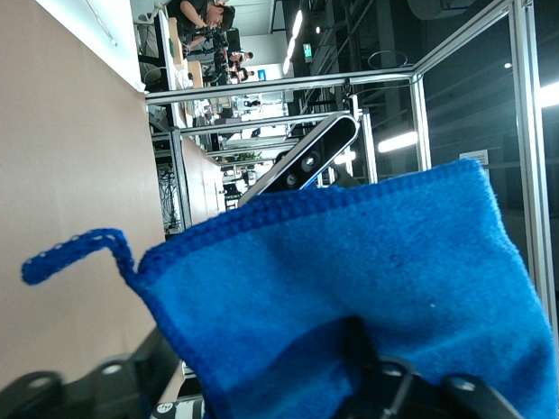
which one closer to camera, the point at [151, 190] or the towel at [372, 260]?
(a) the towel at [372, 260]
(b) the point at [151, 190]
(a) the towel at [372, 260]
which one closer to camera, the point at [277, 86] or the point at [103, 158]?
(a) the point at [277, 86]
(b) the point at [103, 158]
(b) the point at [103, 158]
which one closer to camera, the point at [72, 259] or the point at [311, 404]?
(a) the point at [311, 404]
(b) the point at [72, 259]
(b) the point at [72, 259]
